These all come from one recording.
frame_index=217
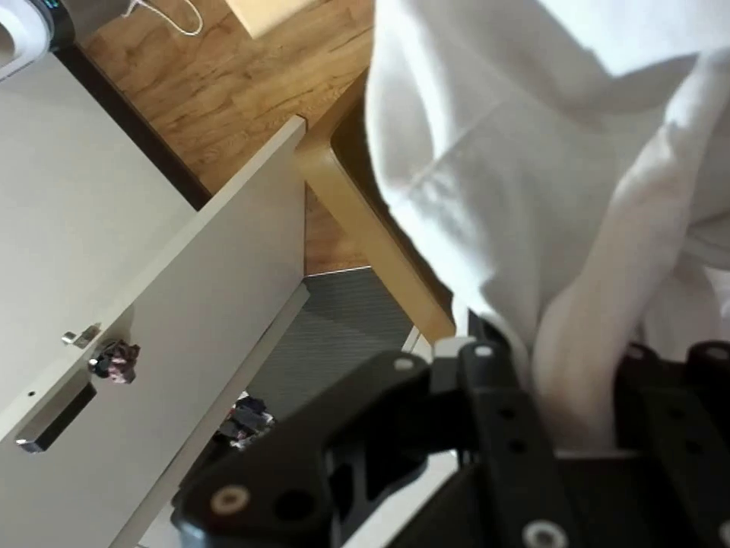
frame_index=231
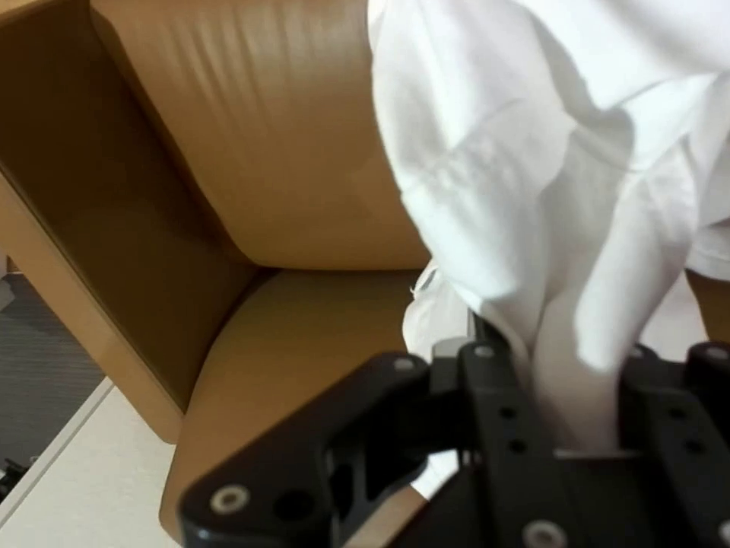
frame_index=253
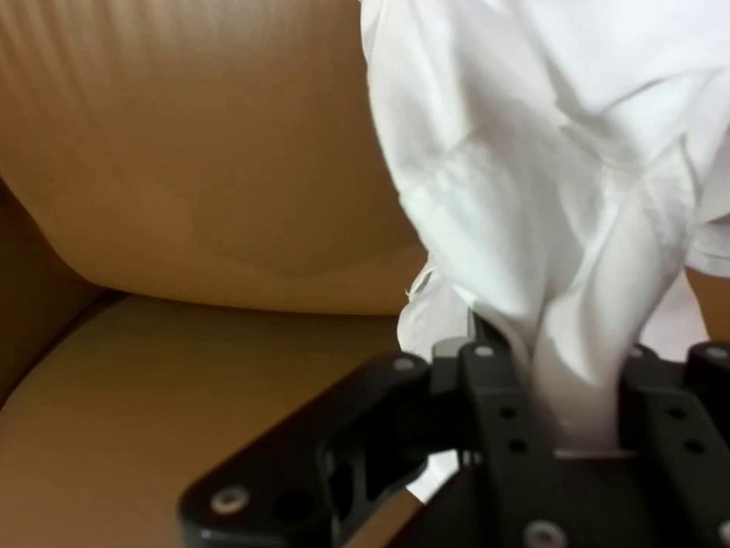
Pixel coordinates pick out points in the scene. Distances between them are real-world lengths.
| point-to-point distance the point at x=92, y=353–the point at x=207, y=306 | 0.16 meters |
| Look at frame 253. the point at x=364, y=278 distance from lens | 0.67 meters |
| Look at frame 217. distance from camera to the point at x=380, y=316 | 2.50 meters |
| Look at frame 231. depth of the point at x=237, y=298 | 1.07 meters |
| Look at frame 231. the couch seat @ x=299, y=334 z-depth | 0.95 meters |
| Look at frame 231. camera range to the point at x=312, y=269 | 1.02 meters |
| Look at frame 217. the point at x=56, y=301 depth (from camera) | 1.98 meters |
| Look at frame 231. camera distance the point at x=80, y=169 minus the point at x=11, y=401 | -1.90 meters |
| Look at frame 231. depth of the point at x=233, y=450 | 0.86 meters |
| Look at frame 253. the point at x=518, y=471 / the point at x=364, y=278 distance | 0.59 meters |
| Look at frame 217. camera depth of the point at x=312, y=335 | 2.89 meters |
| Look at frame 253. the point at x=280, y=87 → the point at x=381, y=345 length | 0.33 meters |
